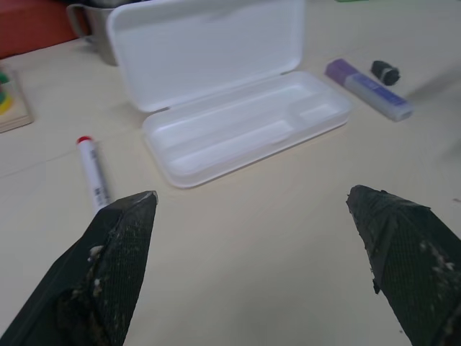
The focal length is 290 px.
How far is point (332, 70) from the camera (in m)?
0.369
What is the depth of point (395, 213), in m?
0.075
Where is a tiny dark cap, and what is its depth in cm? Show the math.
Pixel: (385, 72)
Endpoints: (371, 66), (397, 80)
Span in pixels = sqrt((397 - 371)**2 + (80 - 66)**2) = 30 px
Actual span ~ 4.0 cm
Distance from the camera = focal length * actual span / span in pixels = 290 * 4.0 / 30 = 38.7 cm
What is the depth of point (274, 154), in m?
0.270
